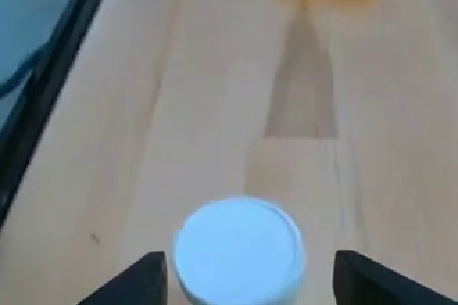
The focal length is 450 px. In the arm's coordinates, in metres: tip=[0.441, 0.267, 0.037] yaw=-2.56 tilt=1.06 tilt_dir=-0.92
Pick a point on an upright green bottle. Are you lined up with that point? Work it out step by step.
Upright green bottle: pixel (239, 282)
Where the gripper would land if lowered straight down: (259, 267)
Offset right in the picture: about -0.003 m
Offset up in the picture: about -0.012 m
Picture right, in the arm's axes = (cos(yaw), sin(yaw)) = (cos(-2.56), sin(-2.56)) = (-0.836, -0.549)
Picture up, in the arm's axes = (-sin(yaw), cos(yaw)) = (0.549, -0.836)
Move = offset right * picture right + offset up * picture up = -0.003 * (-0.836, -0.549) + (-0.012) * (0.549, -0.836) = (-0.004, 0.012) m
New position = tip + move = (0.441, 0.267) + (-0.004, 0.012) = (0.437, 0.279) m
Distance to move = sqrt((-0.004)^2 + 0.012^2) = 0.013 m
Lined up (within 0.02 m)? 0.013 < 0.02, so yes
